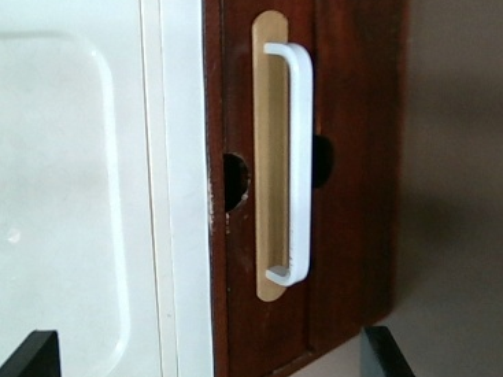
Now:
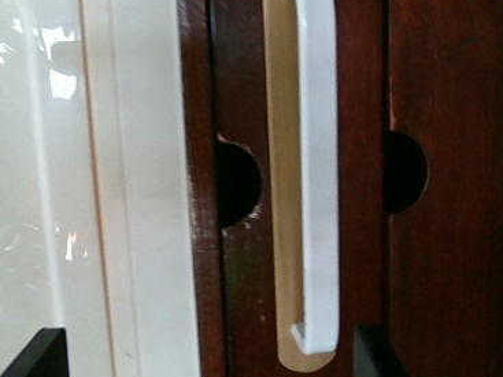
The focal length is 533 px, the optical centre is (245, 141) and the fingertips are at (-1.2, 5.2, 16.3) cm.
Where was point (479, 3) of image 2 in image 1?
[358, 52]
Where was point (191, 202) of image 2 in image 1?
[209, 198]
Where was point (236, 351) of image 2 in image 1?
[232, 296]
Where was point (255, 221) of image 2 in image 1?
[244, 205]
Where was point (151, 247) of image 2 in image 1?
[184, 234]
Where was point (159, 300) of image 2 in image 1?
[188, 271]
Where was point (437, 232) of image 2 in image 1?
[339, 196]
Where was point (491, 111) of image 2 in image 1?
[363, 118]
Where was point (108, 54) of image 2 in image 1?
[160, 98]
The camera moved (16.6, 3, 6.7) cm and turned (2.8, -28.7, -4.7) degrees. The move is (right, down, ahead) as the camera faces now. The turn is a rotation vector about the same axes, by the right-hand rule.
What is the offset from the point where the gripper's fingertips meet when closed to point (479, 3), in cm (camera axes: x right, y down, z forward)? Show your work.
Same point in image 1: (358, 52)
Lens distortion: small
With the camera's turn undone = (358, 52) rotated by (-2.8, 28.7, 4.7) degrees = (709, 83)
Shift in x = 709 - 479 = 230 px
Pixels from centre = 709 - 245 = 464 px
Depth = (focal length * move right - pixels from centre * move ahead) / shift = (533 * 16.6 - 464 * 6.7) / 230 = (8847.8 - 3108.8) / 230 = 5739 / 230 = 25.0 cm
Right of the camera = (x - centre x) * depth / focal length = (479 - 245) * 25.0 / 533 = 11.0 cm
Down from the camera = (y - centre y) * depth / focal length = (3 - 141) * 25.0 / 533 = -6.5 cm
From the fingertips = (right, down, depth) - fingertips = (11.0, -6.5, 25.0) - (-1.2, 5.2, 16.3) = (12.2, -11.7, 8.7) cm
Is that point where the fingertips would close? no
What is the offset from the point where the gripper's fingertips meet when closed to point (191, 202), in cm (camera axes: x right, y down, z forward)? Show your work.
Same point in image 1: (209, 198)
Lens distortion: small
With the camera's turn undone = (209, 198) rotated by (-2.8, 28.7, 4.7) degrees = (486, 240)
Shift in x = 486 - 191 = 295 px
Pixels from centre = 486 - 245 = 241 px
Depth = (focal length * move right - pixels from centre * move ahead) / shift = (533 * 16.6 - 241 * 6.7) / 295 = (8847.8 - 1614.7) / 295 = 7233.1 / 295 = 24.5 cm
Right of the camera = (x - centre x) * depth / focal length = (191 - 245) * 24.5 / 533 = -2.5 cm
Down from the camera = (y - centre y) * depth / focal length = (202 - 141) * 24.5 / 533 = 2.8 cm
From the fingertips = (right, down, depth) - fingertips = (-2.5, 2.8, 24.5) - (-1.2, 5.2, 16.3) = (-1.3, -2.4, 8.2) cm
Is that point where the fingertips would close? no
